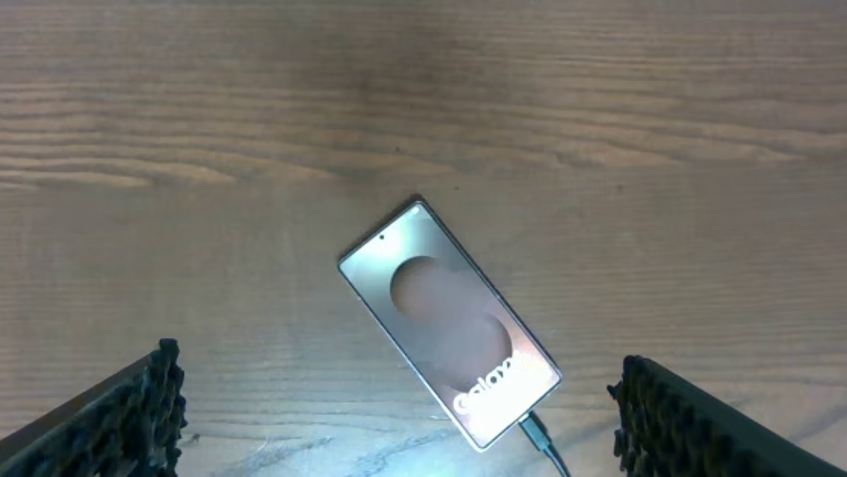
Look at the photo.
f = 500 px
**Determine the physical width of the phone. (Unit: centimetres)**
7.8

**For this image, determine the depth of the phone. (Unit: centimetres)**
34.5

**What's the physical length of the phone (centimetres)?**
16.4

